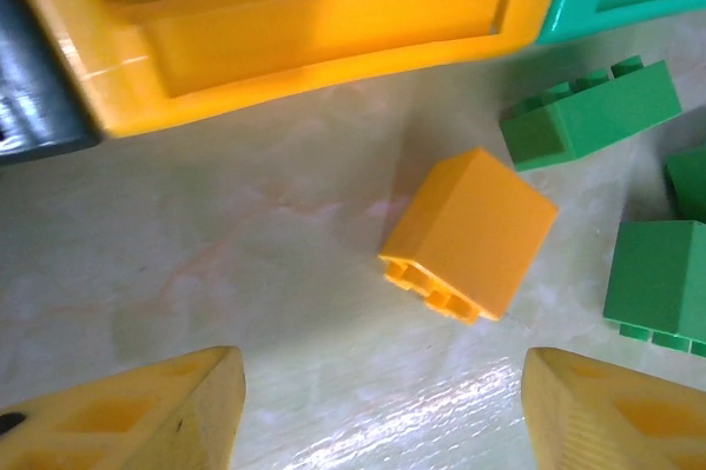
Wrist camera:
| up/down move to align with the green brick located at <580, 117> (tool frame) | 0.024 meters up. |
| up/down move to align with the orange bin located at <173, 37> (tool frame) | 0.055 meters up. |
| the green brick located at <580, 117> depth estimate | 0.142 meters. |
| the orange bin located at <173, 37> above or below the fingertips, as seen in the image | Above. |
